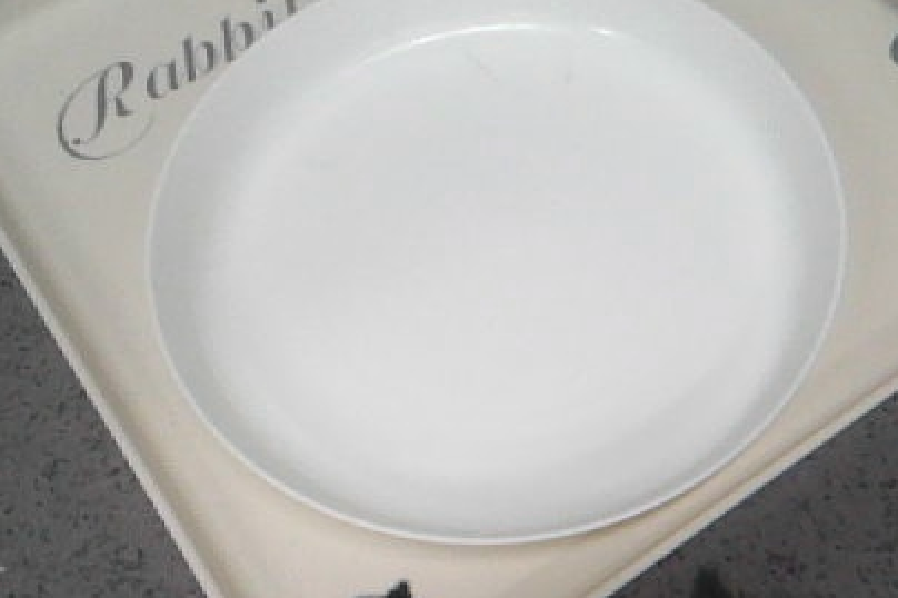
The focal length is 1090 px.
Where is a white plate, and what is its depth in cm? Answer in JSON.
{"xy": [494, 252], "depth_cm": 30.8}
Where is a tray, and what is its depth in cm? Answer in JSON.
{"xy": [58, 85], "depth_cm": 34.0}
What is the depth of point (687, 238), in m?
0.307
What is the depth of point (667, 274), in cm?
30.3
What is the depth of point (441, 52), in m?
0.336
